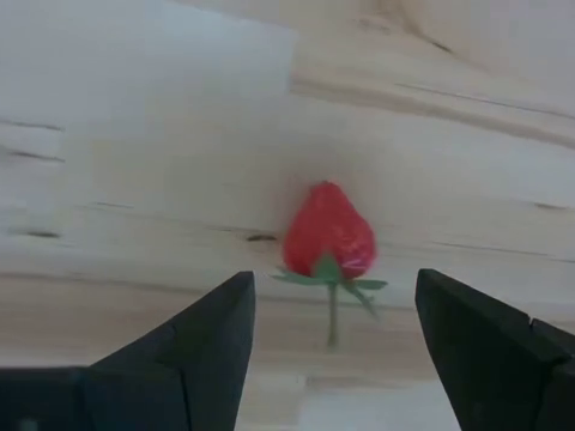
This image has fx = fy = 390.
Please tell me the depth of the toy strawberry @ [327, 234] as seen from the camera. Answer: 0.121 m or so.
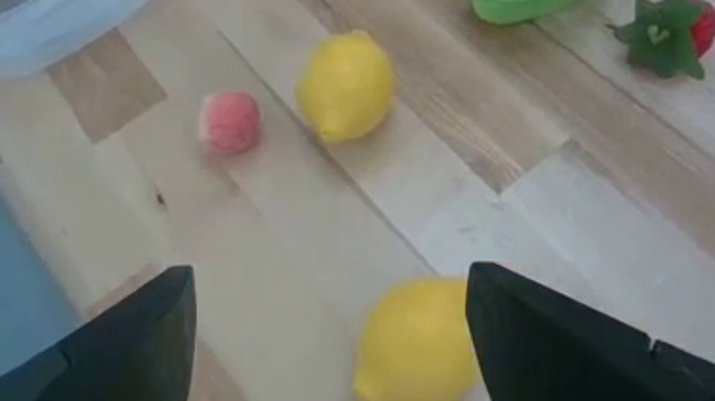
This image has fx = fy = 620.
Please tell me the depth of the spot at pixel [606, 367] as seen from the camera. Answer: 0.073 m or so.
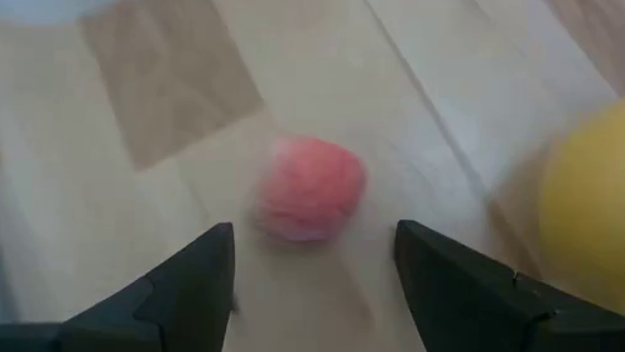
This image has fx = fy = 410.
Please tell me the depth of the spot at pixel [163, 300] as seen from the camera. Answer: 0.063 m or so.
